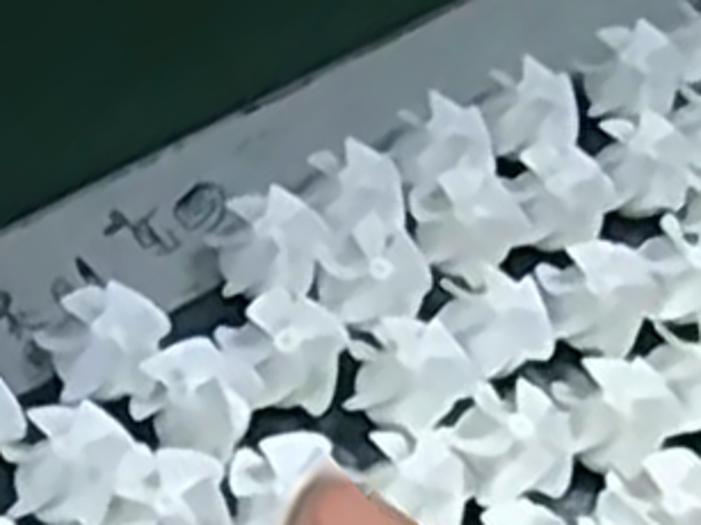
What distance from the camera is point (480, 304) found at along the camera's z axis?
442mm

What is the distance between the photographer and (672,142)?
0.48 m

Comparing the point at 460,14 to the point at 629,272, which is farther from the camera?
the point at 460,14

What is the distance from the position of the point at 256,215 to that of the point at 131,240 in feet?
0.13

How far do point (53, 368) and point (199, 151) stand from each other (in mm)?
88

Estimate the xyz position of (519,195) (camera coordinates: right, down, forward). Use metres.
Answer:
(0.048, -0.020, 0.463)

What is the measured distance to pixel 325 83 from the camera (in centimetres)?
49.5

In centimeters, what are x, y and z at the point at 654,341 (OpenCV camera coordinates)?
(8.4, 2.1, 45.0)

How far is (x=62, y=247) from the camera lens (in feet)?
1.50

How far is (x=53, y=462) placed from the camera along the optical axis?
404 millimetres

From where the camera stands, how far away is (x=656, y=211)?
474 millimetres

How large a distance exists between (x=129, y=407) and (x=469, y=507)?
92 mm

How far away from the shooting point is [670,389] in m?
0.43

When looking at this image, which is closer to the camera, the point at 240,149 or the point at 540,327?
the point at 540,327

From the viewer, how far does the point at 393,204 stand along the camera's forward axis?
455mm

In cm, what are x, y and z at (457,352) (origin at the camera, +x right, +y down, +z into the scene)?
(2.8, 2.4, 43.1)

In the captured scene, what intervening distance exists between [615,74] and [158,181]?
0.473 feet

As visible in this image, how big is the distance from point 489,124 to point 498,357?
0.260 ft

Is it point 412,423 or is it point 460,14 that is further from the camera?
point 460,14

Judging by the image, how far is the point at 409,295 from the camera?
44.3 cm

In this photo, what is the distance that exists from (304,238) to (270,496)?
78mm
